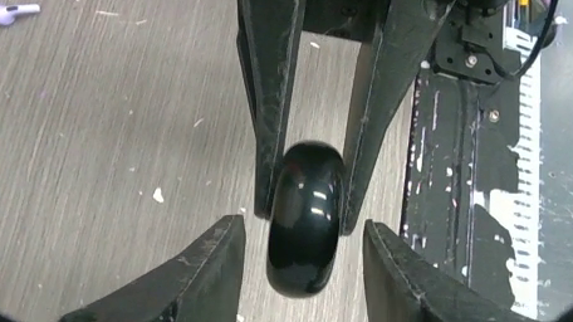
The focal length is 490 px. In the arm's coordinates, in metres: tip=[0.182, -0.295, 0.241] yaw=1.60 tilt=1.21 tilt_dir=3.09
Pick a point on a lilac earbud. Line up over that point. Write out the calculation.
Lilac earbud: pixel (4, 14)
Going straight down, the gripper lands at: (300, 226)
Error right in the image ≈ -0.180 m
Error up in the image ≈ 0.187 m
Image right, in the arm's axes = (cos(yaw), sin(yaw)) = (cos(1.60), sin(1.60)) = (-0.029, 1.000)
Image up, in the arm's axes = (-sin(yaw), cos(yaw)) = (-1.000, -0.029)
Move = error right * image right + error up * image up = -0.180 * (-0.029, 1.000) + 0.187 * (-1.000, -0.029) = (-0.182, -0.185) m
Goal = tip + move = (0.182, -0.295) + (-0.182, -0.185) = (0.000, -0.480) m
Length of the move = sqrt((-0.182)^2 + (-0.185)^2) = 0.260 m
Lined up before moving (within 0.02 m)? 0.260 >= 0.02, so no
